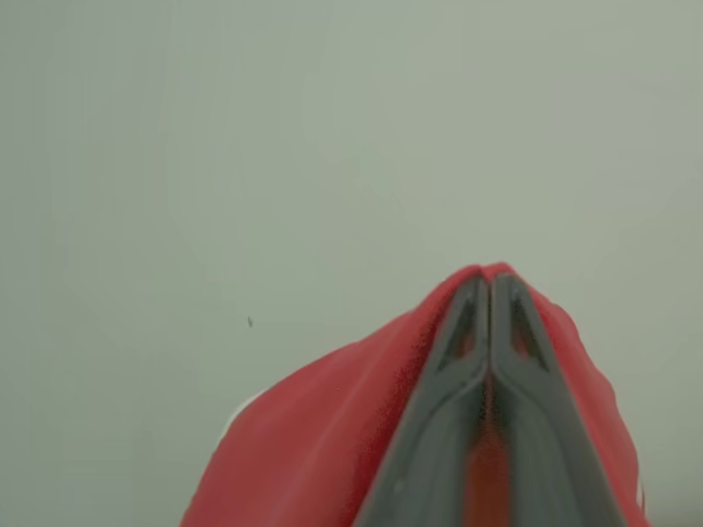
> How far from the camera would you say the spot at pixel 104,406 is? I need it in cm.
49.9 centimeters
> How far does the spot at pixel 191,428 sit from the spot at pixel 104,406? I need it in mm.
73 millimeters
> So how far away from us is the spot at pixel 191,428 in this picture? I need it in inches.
20.3 inches
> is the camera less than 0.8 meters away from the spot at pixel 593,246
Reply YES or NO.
YES
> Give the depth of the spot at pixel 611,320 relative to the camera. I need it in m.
0.569 meters
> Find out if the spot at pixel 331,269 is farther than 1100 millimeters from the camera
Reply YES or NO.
NO
